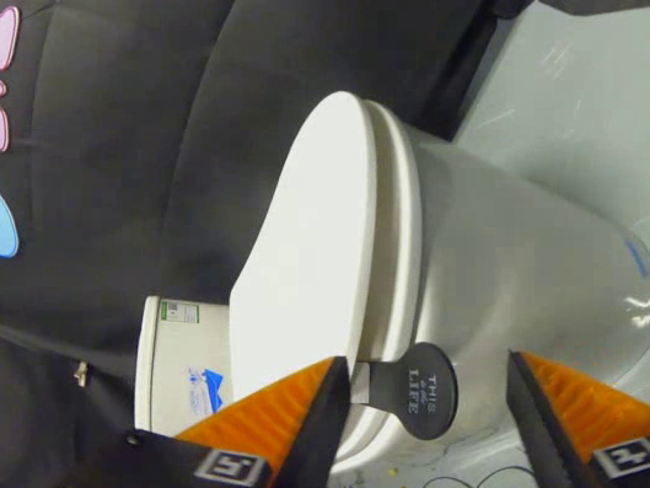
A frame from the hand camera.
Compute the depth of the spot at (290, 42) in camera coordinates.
63.1 centimetres
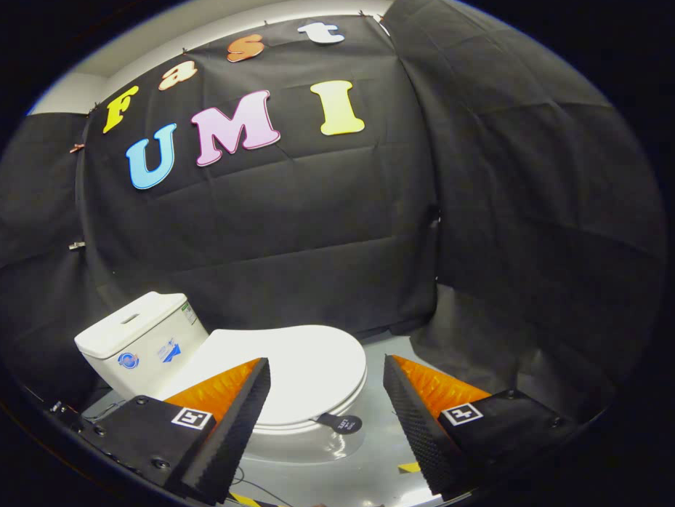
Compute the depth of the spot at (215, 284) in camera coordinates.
89.6 centimetres
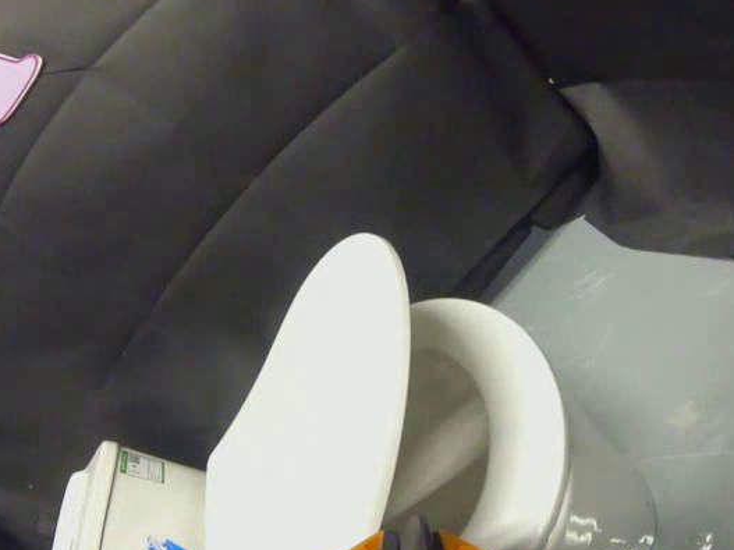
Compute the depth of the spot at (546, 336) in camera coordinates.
79.7 centimetres
